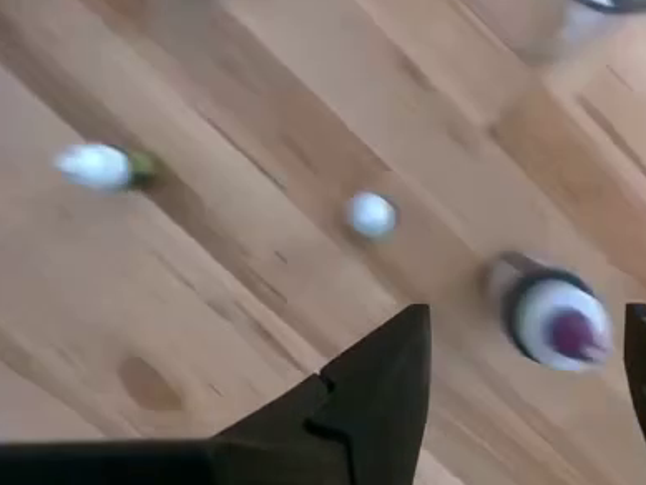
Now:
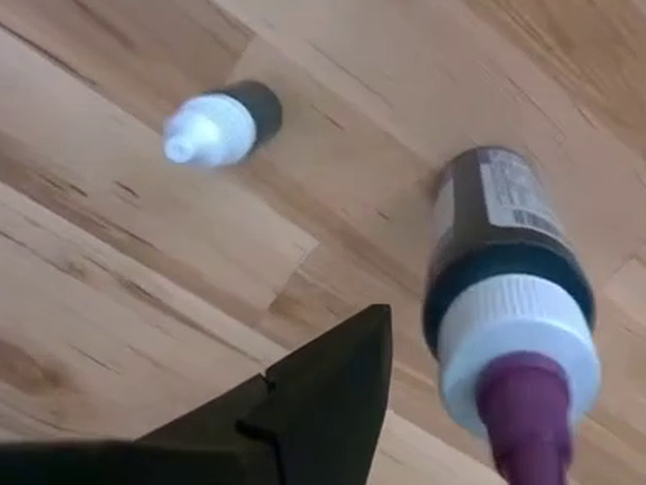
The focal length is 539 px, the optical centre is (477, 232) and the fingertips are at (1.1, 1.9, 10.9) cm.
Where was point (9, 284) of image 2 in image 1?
[171, 318]
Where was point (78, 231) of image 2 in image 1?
[237, 284]
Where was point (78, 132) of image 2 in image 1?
[262, 216]
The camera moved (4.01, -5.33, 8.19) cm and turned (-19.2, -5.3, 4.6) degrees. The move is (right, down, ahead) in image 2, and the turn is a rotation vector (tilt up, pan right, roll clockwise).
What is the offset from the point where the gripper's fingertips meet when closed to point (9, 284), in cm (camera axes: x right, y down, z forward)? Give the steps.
Same point in image 1: (171, 318)
Lens distortion: small
With the camera's turn undone = (171, 318) rotated by (19.2, 5.3, -4.6) degrees = (235, 157)
Parallax in x = 235 - 9 = 226 px
Pixels from centre = 235 - 477 = -242 px
Depth = (focal length × move right - pixels from centre × move ahead) / parallax = (539 × 4.01 - (-242) × 8.19) / 226 = (2161.39 - (-1981.98)) / 226 = 4143.37 / 226 = 18.3 cm
Right of the camera ≈ -16.1 cm
Down from the camera ≈ 1.8 cm
Offset = (right, down, depth) - fingertips = (-16.1, 1.8, 18.3) - (1.1, 1.9, 10.9) = (-17.2, -0.1, 7.4) cm
Would closing now pinch that exact spot? no
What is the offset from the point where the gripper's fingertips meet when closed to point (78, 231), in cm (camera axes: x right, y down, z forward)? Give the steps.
Same point in image 1: (237, 284)
Lens distortion: small
With the camera's turn undone = (237, 284) rotated by (19.2, 5.3, -4.6) degrees = (289, 119)
Parallax in x = 289 - 78 = 211 px
Pixels from centre = 289 - 477 = -188 px
Depth = (focal length × move right - pixels from centre × move ahead) / parallax = (539 × 4.01 - (-188) × 8.19) / 211 = (2161.39 - (-1539.72)) / 211 = 3701.11 / 211 = 17.5 cm
Right of the camera = (x - centre x) × depth / focal length = (78 - 477) × 17.5 / 539 = -13.0 cm
Down from the camera = (y - centre y) × depth / focal length = (231 - 232) × 17.5 / 539 = 0.0 cm
Offset = (right, down, depth) - fingertips = (-13.0, 0.0, 17.5) - (1.1, 1.9, 10.9) = (-14.1, -1.9, 6.6) cm
Would closing now pinch that exact spot? no
